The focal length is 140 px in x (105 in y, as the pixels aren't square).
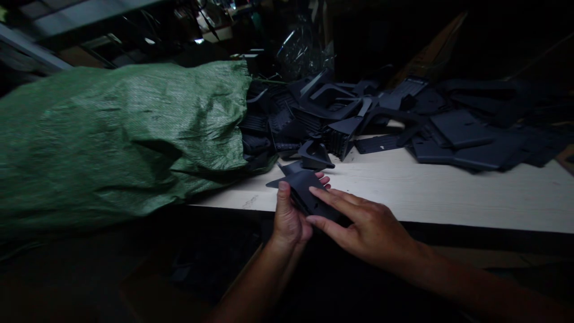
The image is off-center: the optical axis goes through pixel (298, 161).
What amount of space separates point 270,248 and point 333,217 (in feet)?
0.387

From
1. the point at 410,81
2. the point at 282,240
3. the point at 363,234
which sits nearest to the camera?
the point at 363,234

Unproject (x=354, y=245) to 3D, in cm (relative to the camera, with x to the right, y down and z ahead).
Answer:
(7.0, 14.0, 17.8)

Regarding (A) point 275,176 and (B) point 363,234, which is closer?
(B) point 363,234

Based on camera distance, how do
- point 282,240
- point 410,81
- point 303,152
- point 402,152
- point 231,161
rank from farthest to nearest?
point 410,81, point 402,152, point 303,152, point 231,161, point 282,240

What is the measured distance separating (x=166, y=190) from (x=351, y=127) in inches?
20.34

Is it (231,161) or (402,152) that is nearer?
(231,161)

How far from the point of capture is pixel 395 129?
456 mm

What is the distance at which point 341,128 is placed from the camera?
32.1 centimetres

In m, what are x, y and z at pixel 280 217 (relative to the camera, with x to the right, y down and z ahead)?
(-0.027, 0.115, 0.221)

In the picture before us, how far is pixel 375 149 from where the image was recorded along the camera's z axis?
42.7 cm

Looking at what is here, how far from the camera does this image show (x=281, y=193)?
8.47 inches

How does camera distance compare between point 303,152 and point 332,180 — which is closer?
point 303,152

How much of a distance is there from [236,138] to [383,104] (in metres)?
0.468

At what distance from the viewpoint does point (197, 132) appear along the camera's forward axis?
29.2 centimetres

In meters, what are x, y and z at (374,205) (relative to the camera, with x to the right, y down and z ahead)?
(0.105, 0.080, 0.197)

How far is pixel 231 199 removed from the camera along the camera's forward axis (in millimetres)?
421

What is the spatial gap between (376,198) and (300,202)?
0.224 m

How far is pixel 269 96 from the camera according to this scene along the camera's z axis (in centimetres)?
41.6

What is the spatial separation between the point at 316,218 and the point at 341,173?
223mm

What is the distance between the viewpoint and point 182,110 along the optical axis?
293 millimetres

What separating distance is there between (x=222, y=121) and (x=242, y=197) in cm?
27.6

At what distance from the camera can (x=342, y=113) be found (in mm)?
392
